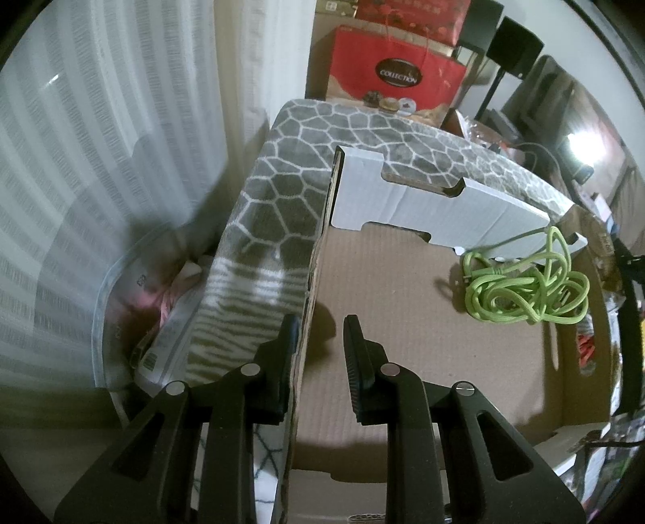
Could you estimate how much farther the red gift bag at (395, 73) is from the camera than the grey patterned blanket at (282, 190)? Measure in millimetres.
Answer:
The gap is 253 mm.
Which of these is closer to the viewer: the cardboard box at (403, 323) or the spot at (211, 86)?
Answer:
Pretty sure it's the cardboard box at (403, 323).
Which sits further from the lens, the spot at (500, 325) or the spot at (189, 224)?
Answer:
The spot at (189, 224) is the farther one.
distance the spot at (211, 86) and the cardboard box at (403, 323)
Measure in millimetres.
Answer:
Around 328 mm, point to point.
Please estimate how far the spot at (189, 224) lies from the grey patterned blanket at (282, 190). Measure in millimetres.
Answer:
308 mm or so.
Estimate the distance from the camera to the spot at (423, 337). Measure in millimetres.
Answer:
About 143 mm from the camera.
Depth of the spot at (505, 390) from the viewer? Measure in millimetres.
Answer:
Approximately 126 mm.
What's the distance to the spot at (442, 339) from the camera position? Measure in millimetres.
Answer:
It's about 143 mm away.
